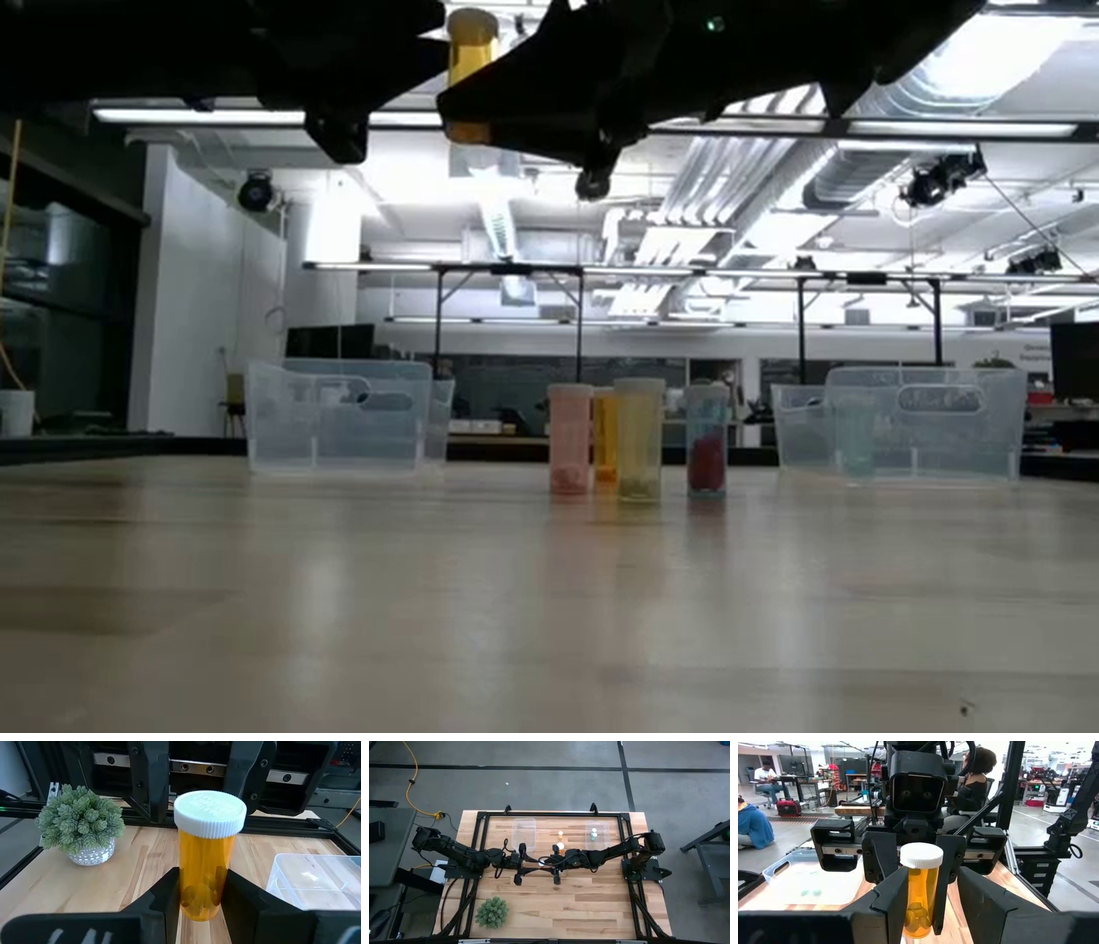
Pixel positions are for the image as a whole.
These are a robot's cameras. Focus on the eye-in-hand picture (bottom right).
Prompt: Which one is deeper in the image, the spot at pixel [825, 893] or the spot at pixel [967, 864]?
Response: The spot at pixel [825, 893].

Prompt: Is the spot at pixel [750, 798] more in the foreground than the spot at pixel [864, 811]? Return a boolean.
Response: False

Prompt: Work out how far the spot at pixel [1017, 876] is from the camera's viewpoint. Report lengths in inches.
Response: 22.4 inches.

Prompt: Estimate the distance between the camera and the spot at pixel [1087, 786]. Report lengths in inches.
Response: 23.0 inches.

